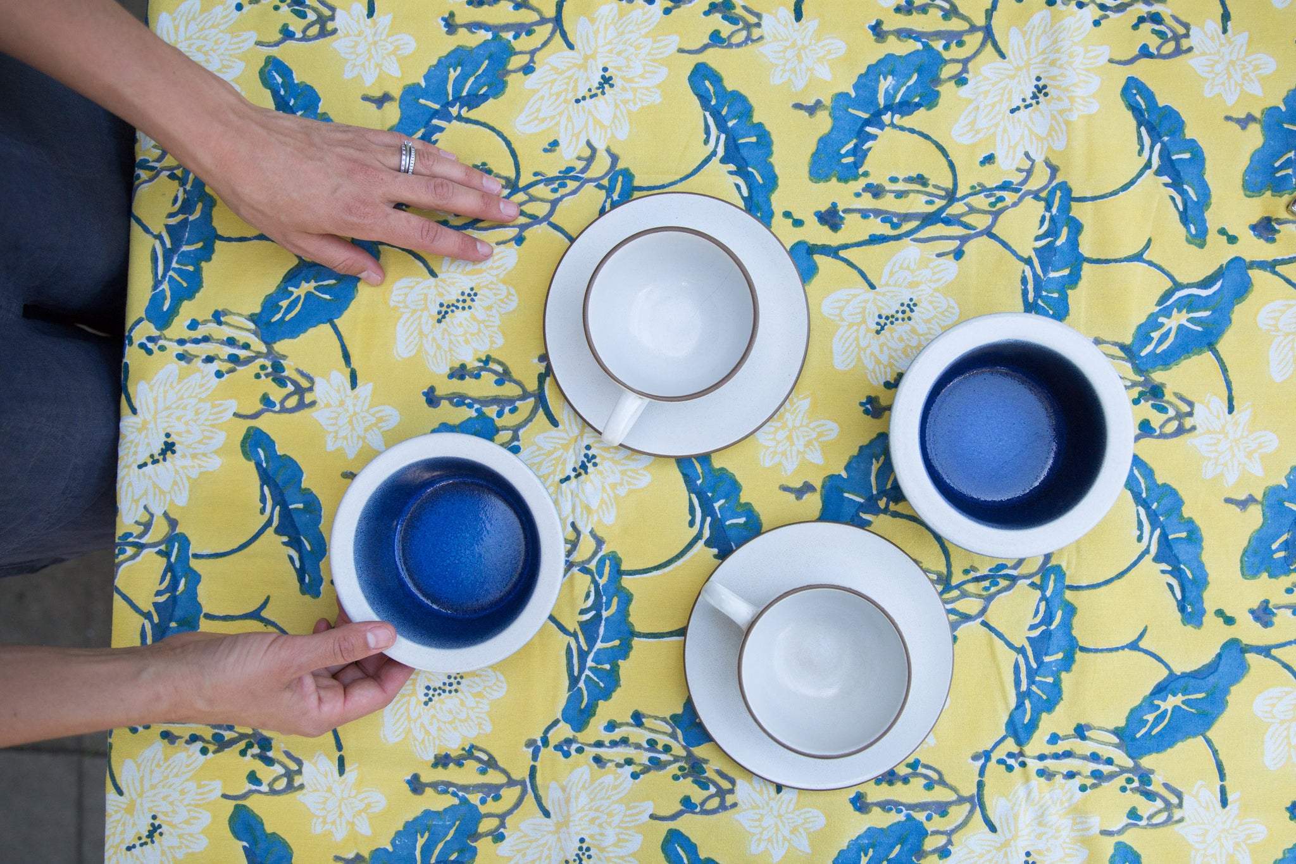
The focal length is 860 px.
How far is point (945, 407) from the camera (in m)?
0.47
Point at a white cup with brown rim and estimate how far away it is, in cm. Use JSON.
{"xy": [667, 320], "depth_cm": 47.4}
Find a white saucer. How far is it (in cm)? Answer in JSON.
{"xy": [796, 571], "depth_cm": 48.2}
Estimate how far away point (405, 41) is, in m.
0.50
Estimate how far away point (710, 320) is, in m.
0.47
